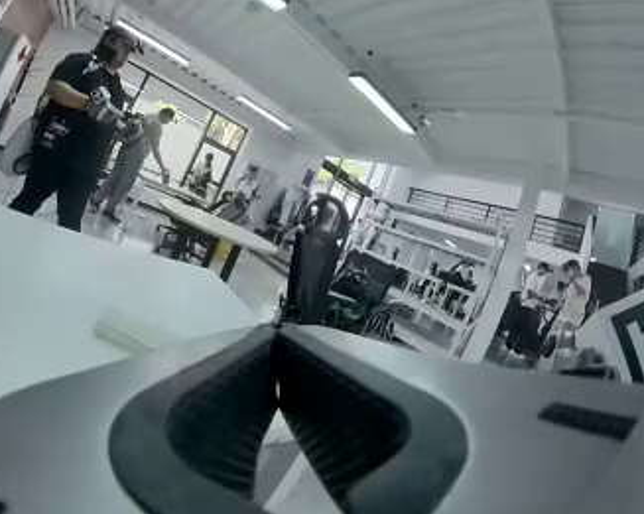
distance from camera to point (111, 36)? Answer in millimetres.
approximately 1142 millimetres
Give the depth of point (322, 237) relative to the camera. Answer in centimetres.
approximately 110.1 centimetres
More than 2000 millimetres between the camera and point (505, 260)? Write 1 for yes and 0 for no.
1
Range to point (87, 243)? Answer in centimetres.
approximately 58.9 centimetres
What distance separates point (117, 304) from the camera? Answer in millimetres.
approximately 455 millimetres
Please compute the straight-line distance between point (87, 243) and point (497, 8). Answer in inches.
approximately 107.5 inches
